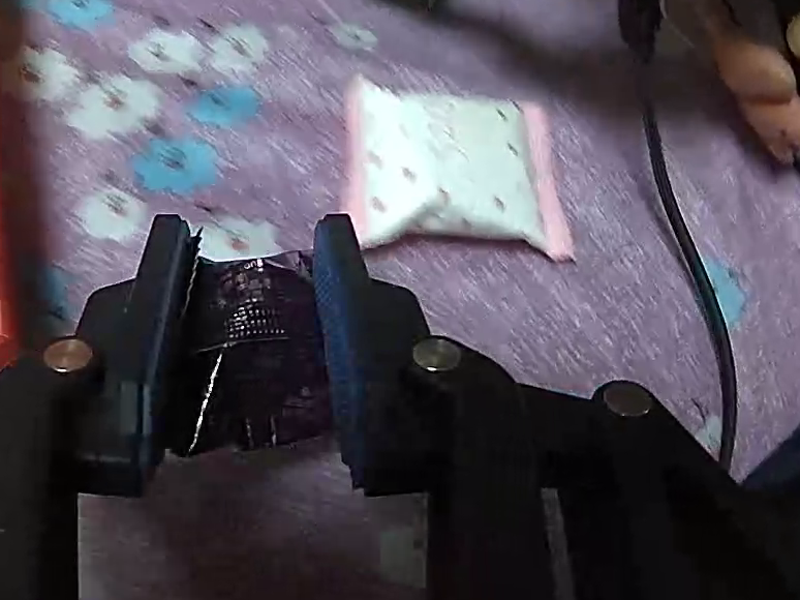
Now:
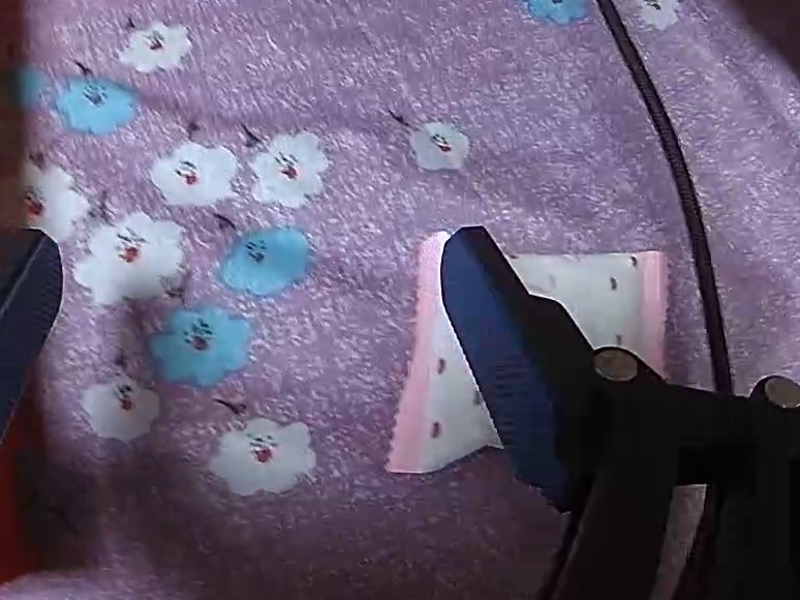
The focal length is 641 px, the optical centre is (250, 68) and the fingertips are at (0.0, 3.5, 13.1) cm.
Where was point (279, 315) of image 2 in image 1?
[239, 142]
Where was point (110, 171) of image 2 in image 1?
[94, 51]
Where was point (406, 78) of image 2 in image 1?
out of view
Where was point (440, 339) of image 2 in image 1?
[370, 142]
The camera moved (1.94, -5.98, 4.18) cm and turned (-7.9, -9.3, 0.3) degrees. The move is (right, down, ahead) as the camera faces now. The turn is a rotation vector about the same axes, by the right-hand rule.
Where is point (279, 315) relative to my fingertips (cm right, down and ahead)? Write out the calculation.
In image 1: (239, 142)
Lens distortion: small
With the camera's turn undone = (239, 142) rotated by (7.9, 9.3, -0.3) degrees = (344, 53)
Parallax in y = 53 - 315 = -262 px
Pixels from centre = 53 - 68 = -15 px
Depth = (focal length × move down - pixels from centre × move ahead) / parallax = (641 × (-5.98) - (-15) × 4.18) / (-262) = (-3833.18 - (-62.7)) / (-262) = -3770.48 / (-262) = 14.4 cm
Right of the camera ≈ 0.7 cm
Down from the camera ≈ 5.8 cm
From the fingertips = (right, down, depth) - fingertips = (0.7, 5.8, 14.4) - (0.0, 3.5, 13.1) = (0.7, 2.3, 1.3) cm
If I closed now, would that point be between the fingertips? no
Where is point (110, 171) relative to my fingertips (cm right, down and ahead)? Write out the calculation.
In image 1: (94, 51)
Lens distortion: small
With the camera's turn undone = (94, 51) rotated by (7.9, 9.3, -0.3) degrees = (199, -36)
Parallax in y = -36 - 171 = -207 px
Pixels from centre = -36 - 68 = -104 px
Depth = (focal length × move down - pixels from centre × move ahead) / parallax = (641 × (-5.98) - (-104) × 4.18) / (-207) = (-3833.18 - (-434.72)) / (-207) = -3398.46 / (-207) = 16.4 cm
Right of the camera = (x - centre x) × depth / focal length = (110 - 250) × 16.4 / 641 = -3.6 cm
Down from the camera = (y - centre y) × depth / focal length = (171 - 68) × 16.4 / 641 = 2.6 cm
From the fingertips = (right, down, depth) - fingertips = (-3.6, 2.6, 16.4) - (0.0, 3.5, 13.1) = (-3.6, -0.9, 3.3) cm
If I closed now, would that point be between the fingertips? no
